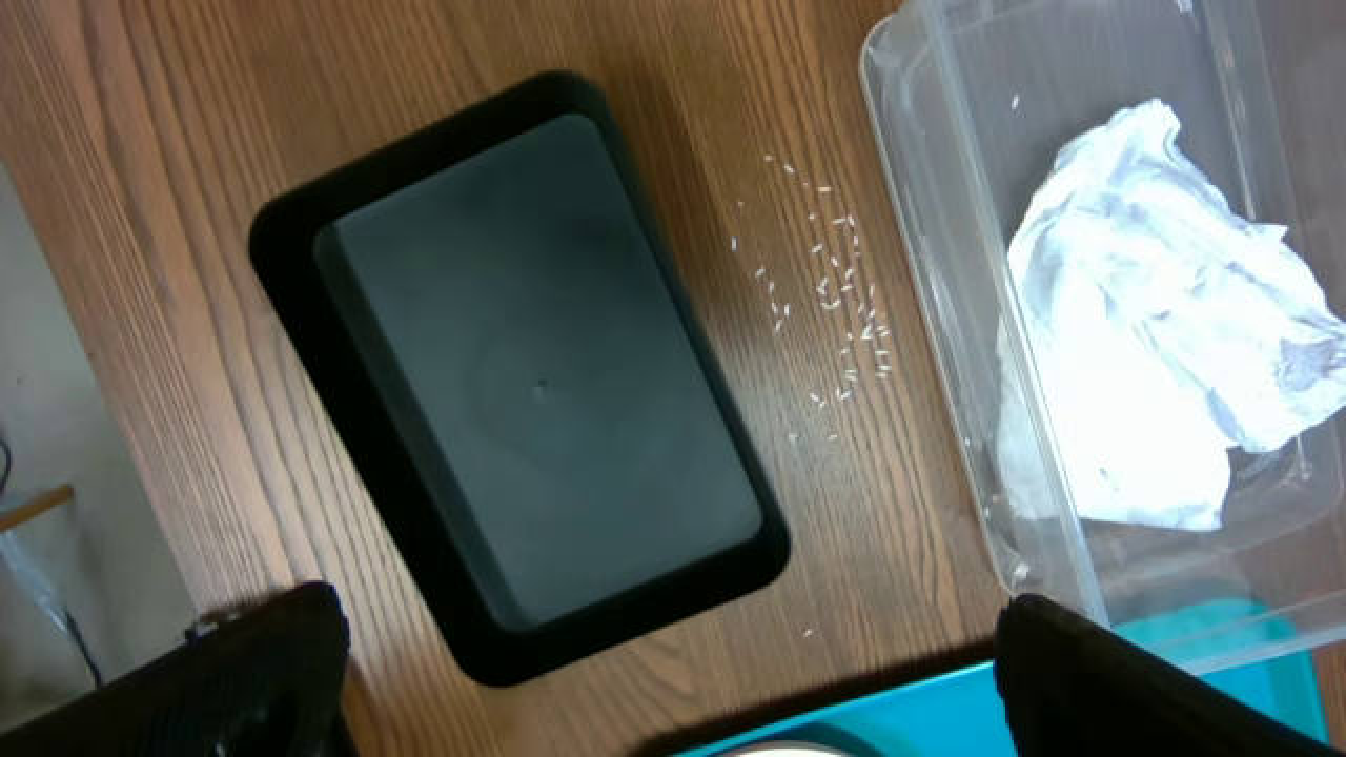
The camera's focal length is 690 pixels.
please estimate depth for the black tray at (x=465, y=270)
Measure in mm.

362 mm

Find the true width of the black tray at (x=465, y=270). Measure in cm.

19.2 cm

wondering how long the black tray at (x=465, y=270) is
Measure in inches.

11.3 in

